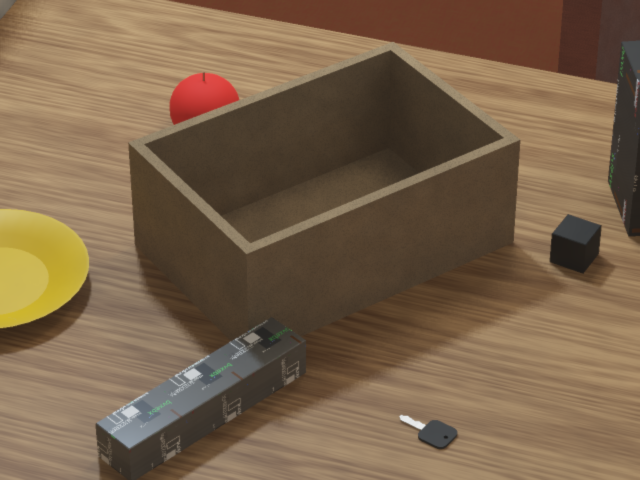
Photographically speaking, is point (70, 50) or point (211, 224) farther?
point (70, 50)

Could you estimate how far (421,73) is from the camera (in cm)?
215.4

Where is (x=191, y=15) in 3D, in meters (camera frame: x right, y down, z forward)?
(-0.141, -0.246, 2.460)

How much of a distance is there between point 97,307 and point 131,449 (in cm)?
23.7

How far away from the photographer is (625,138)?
6.986 feet

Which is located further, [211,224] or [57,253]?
[57,253]

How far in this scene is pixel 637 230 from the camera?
84.42 inches

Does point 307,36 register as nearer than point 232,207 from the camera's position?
No

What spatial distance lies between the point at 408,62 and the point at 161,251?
1.004ft

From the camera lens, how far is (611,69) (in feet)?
11.649

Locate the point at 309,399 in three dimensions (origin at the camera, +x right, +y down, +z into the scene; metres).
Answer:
(-0.009, 0.139, 1.967)

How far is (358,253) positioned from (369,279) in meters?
0.038

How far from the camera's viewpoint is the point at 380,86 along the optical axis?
7.235 ft

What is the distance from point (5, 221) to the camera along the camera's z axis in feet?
7.030

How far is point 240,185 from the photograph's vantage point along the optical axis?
2164 millimetres

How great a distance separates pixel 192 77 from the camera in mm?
2249

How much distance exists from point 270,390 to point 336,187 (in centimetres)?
30.7

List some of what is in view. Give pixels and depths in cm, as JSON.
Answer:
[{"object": "key", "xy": [433, 432], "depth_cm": 192.9}]
